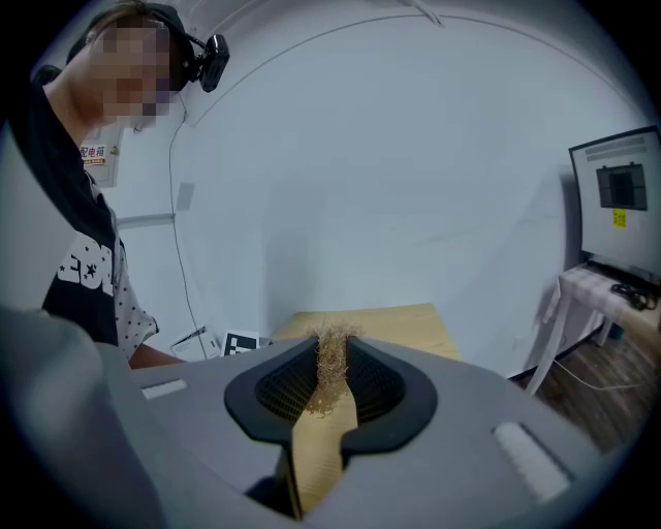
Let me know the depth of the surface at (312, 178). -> 56.9 centimetres
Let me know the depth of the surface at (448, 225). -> 46.6 centimetres
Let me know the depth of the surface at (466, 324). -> 51.2 centimetres
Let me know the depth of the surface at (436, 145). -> 41.0 centimetres
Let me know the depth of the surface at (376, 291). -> 60.4 centimetres
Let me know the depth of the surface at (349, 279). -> 62.5 centimetres
